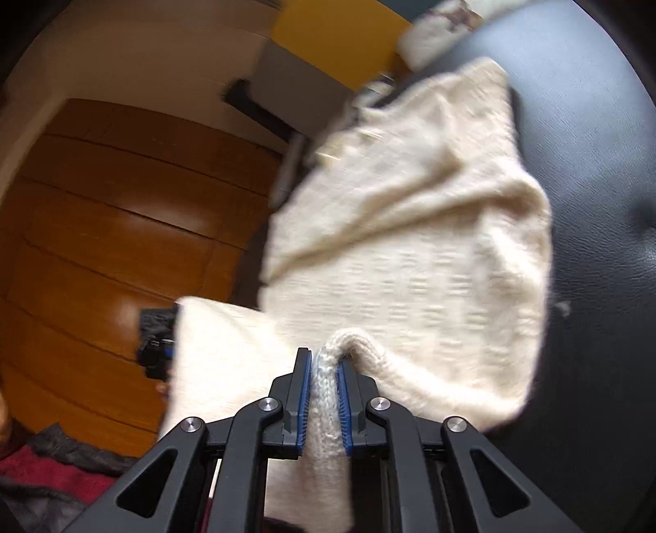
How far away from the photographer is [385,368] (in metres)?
0.115

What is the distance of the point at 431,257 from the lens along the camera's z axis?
159 mm

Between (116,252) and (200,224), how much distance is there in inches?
21.71

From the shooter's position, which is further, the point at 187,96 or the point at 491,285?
the point at 187,96

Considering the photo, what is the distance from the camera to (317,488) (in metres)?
0.099

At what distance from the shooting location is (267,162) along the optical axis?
1623 millimetres

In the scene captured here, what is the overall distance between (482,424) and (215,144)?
1.886m

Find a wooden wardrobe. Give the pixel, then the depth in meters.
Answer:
[115, 213], 1.079 meters

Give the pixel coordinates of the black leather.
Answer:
[595,205]

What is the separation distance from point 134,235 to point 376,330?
4.977ft

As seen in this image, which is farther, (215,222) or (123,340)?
(215,222)

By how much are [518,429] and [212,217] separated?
1.595 metres

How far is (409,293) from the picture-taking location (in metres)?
0.165

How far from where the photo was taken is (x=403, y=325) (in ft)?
0.523

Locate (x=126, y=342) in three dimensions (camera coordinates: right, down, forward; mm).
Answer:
(-1084, 310, 1062)

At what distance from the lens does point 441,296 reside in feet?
0.468

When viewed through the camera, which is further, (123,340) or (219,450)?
(123,340)

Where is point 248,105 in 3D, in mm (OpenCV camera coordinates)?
(-381, -923, 1008)

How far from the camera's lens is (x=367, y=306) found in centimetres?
19.4
